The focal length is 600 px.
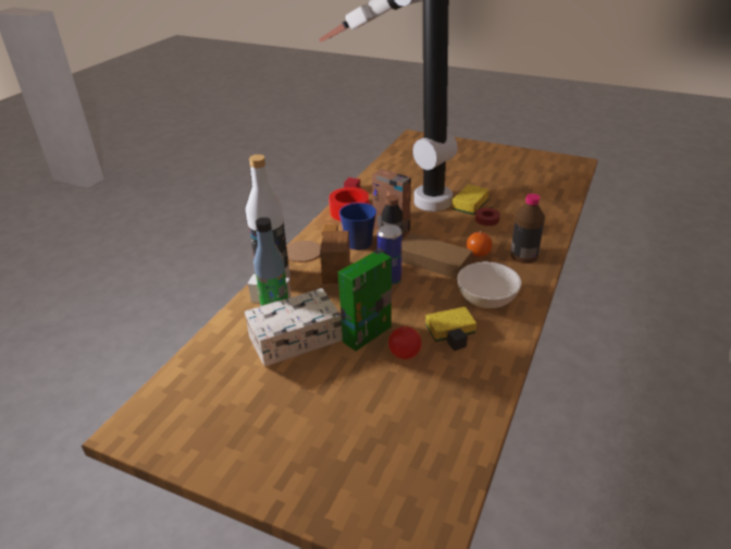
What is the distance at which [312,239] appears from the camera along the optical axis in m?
1.54

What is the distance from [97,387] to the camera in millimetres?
2422

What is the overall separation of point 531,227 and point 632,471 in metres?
1.15

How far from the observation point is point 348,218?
1.51 m

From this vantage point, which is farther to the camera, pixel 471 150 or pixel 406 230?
pixel 471 150

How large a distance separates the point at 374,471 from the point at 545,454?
1.32 meters

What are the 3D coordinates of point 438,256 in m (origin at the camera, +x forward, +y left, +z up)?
(1.393, -0.170, 0.042)

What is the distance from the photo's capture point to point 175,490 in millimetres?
967

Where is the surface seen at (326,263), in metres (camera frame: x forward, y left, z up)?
(1.345, 0.086, 0.026)

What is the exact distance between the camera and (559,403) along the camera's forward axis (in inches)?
89.70

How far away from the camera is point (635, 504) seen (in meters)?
1.92

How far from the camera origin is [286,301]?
1223 millimetres

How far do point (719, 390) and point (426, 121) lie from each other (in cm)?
167.3

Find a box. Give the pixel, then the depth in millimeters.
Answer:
(294, 326), 1159 millimeters

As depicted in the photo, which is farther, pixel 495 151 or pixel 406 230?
pixel 495 151

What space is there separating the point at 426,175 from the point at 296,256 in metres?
0.42

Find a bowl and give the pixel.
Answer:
(488, 284)

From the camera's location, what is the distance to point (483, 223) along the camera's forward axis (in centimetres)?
156.8

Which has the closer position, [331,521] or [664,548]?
[331,521]

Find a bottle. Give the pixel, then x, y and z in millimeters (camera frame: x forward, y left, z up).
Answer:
(528, 231), at (1374, -373, 99)
